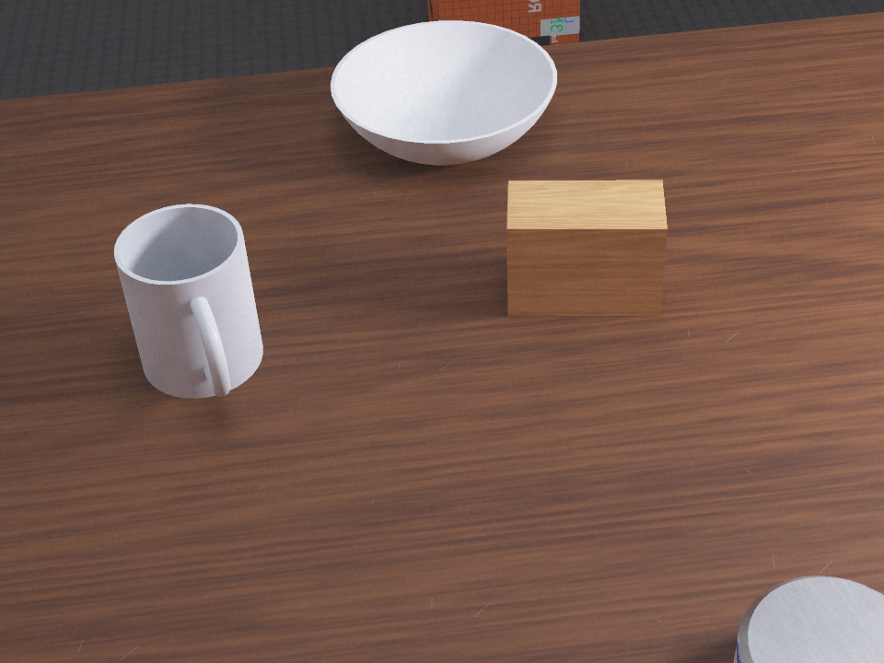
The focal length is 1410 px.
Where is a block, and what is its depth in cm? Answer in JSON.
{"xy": [586, 248], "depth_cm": 82.6}
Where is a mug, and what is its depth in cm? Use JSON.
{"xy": [191, 303], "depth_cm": 77.4}
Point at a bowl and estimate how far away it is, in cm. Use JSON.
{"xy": [444, 89], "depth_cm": 104.3}
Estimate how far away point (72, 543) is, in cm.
74.6
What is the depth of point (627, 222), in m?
0.819
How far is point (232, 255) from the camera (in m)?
0.781
